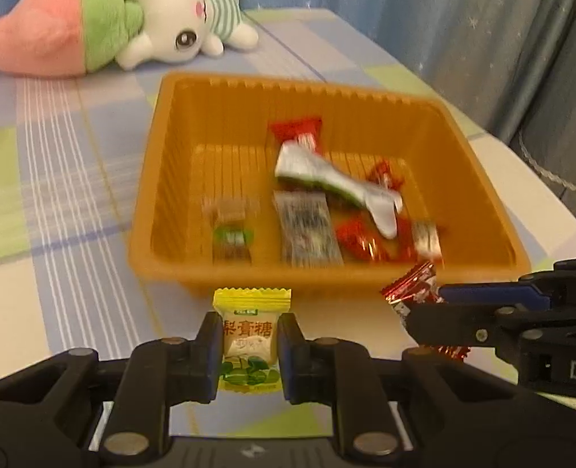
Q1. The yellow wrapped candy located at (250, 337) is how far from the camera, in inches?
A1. 6.1

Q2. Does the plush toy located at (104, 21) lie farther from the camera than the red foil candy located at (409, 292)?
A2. Yes.

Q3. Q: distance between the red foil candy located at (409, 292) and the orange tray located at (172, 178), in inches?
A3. 7.5

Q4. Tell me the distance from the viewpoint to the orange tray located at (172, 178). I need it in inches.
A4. 11.8

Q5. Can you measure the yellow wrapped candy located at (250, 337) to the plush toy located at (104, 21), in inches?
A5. 15.6

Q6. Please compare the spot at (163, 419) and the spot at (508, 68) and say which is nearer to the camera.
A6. spot at (163, 419)

